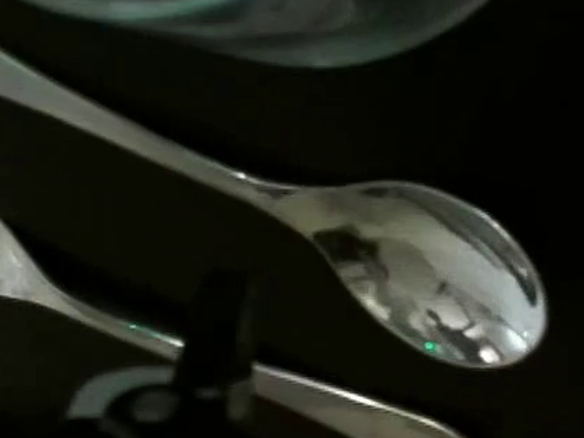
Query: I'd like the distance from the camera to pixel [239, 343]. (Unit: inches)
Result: Pixel [239, 343] sits about 5.3 inches away.
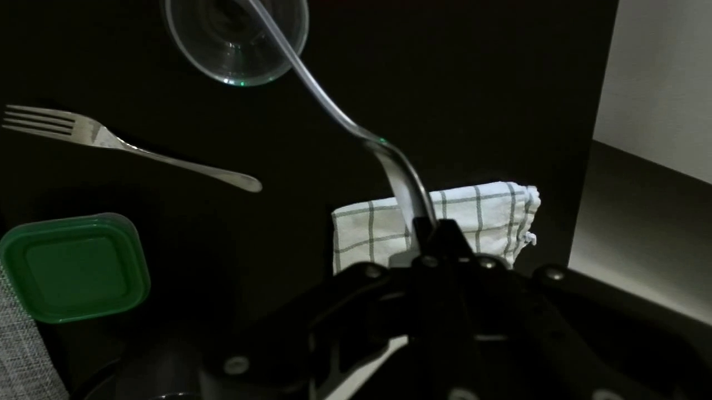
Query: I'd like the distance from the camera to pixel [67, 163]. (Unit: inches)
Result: Pixel [67, 163] sits about 12.3 inches away.
